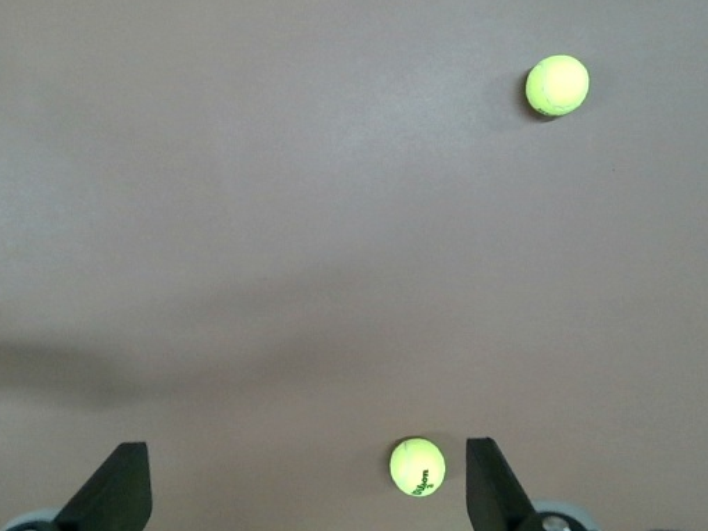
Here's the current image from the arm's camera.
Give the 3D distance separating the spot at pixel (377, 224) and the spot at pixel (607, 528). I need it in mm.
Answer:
About 511 mm.
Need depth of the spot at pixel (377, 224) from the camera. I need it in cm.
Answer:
About 65.8 cm.
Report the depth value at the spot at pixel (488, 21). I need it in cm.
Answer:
About 61.8 cm.
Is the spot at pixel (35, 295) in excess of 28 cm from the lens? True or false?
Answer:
True.
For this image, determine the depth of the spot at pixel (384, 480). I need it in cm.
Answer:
About 71.4 cm.
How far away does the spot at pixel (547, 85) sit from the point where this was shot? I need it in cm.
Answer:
About 58.4 cm.
